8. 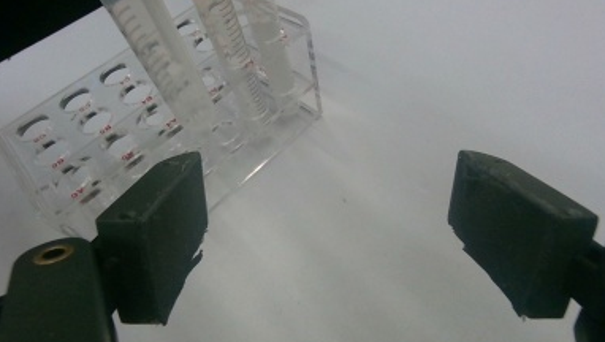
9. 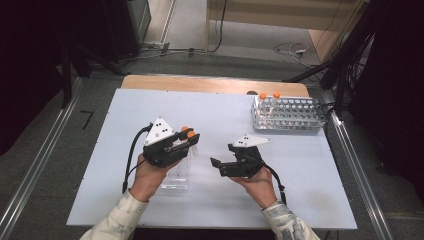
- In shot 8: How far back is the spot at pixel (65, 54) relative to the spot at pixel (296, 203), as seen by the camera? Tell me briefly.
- 0.133 metres farther.
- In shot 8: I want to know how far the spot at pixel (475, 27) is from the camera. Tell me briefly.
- 0.265 metres.
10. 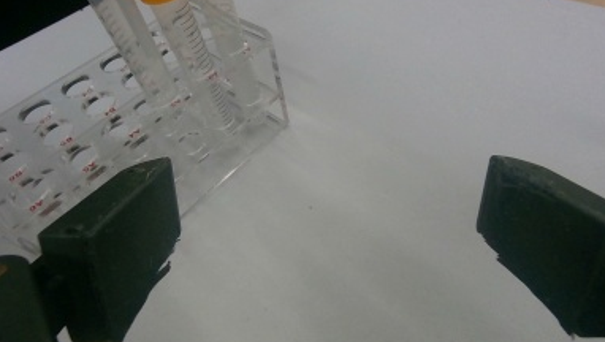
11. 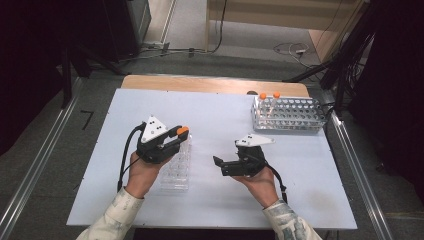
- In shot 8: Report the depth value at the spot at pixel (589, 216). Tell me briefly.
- 0.067 metres, roughly.
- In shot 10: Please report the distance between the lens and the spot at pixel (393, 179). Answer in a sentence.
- I'd say 0.209 metres.
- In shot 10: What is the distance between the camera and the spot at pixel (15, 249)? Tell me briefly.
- Approximately 0.212 metres.
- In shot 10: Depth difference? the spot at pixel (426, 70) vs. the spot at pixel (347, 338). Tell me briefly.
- Around 0.099 metres deeper.
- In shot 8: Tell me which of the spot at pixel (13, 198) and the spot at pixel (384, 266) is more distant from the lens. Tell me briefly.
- Probably the spot at pixel (13, 198).
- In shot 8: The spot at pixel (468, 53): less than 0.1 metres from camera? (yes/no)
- No
